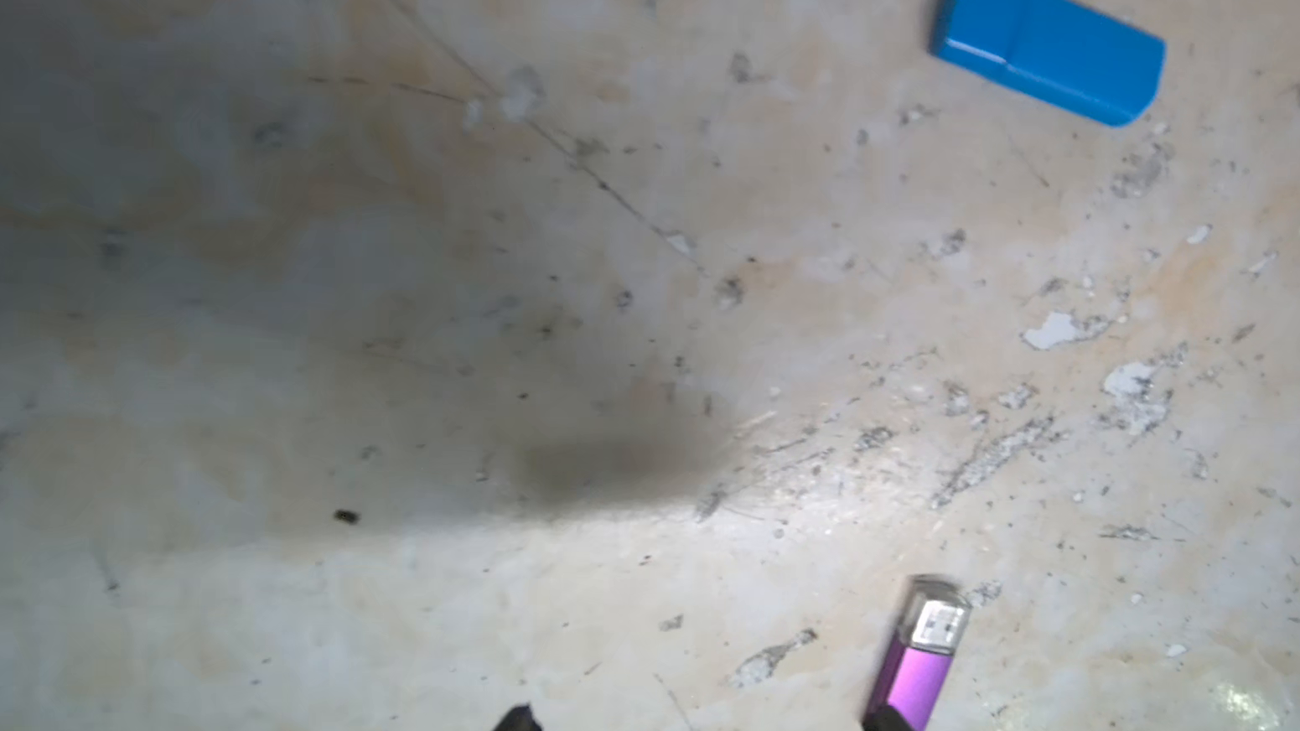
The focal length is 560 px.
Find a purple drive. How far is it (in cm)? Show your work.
Position in the image: (930, 629)
Endpoints: (891, 641), (950, 663)
Span in the image = sqrt((950 - 891)**2 + (663 - 641)**2) = 63 px
Physical span ~ 1.8 cm
Distance from the camera = focal length * physical span / span in the image = 560 * 1.8 / 63 = 16.0 cm
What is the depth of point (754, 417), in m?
0.142
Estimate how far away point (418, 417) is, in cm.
13.1
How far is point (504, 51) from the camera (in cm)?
11.4
